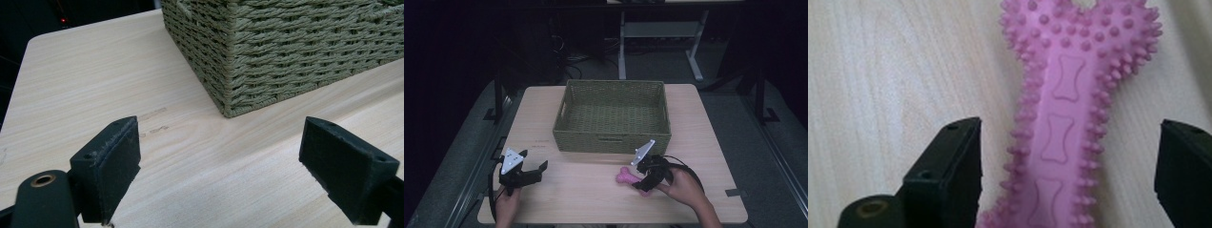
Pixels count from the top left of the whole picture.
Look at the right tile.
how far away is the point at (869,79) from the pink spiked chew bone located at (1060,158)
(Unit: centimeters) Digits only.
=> 9.0
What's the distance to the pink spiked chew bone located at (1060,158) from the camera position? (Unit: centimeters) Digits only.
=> 11.2
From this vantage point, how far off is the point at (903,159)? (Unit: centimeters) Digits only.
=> 14.5
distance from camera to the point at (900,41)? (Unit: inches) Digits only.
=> 6.0
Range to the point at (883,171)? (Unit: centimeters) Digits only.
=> 14.5
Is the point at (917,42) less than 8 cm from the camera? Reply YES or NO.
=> NO
